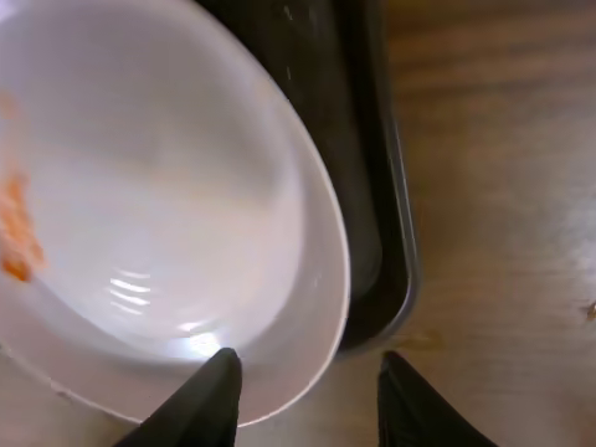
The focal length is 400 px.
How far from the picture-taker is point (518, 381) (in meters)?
0.177

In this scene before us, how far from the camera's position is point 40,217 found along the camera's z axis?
17.2 centimetres

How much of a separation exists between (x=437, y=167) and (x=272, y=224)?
61 millimetres

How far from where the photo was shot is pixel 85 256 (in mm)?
177

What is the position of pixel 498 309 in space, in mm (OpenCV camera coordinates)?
(80, 35, 159)

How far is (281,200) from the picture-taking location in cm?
14.2

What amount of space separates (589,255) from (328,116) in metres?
0.103

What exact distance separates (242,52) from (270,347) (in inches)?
4.49

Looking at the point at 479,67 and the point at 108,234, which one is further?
the point at 108,234

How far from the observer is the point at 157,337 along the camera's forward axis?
0.613 feet

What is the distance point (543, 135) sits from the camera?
0.122 meters

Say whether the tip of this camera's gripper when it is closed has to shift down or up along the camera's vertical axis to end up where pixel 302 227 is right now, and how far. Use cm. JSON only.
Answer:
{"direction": "up", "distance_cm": 3.3}

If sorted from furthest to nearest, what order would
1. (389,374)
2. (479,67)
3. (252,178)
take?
1. (252,178)
2. (479,67)
3. (389,374)

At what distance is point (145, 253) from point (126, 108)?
6.1cm

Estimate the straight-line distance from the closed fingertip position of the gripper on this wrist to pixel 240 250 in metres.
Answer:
0.071

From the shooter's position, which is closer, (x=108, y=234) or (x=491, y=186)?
(x=491, y=186)

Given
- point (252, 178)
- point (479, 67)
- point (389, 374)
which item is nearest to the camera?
point (389, 374)

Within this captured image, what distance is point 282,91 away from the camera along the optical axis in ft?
0.423

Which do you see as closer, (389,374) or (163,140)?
(389,374)

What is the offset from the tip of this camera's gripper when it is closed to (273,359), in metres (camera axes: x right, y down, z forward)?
(-0.012, 0.022, 0.073)

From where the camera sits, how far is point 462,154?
0.430ft

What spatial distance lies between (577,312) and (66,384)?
21.7 cm

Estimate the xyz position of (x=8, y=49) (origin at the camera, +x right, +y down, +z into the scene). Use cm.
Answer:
(-9.9, -6.0, 13.8)

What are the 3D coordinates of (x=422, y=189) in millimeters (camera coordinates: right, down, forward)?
(44, -12, 141)

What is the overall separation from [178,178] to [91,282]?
0.073 m

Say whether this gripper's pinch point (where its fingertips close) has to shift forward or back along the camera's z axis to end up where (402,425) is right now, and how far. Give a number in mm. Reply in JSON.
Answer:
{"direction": "back", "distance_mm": 23}

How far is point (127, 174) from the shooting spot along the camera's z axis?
15.4 centimetres
